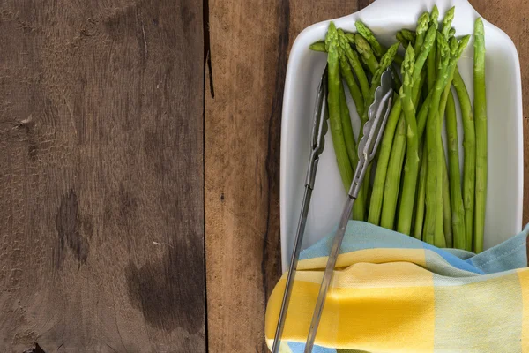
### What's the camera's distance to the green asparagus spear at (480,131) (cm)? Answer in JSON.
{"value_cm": 63.7}

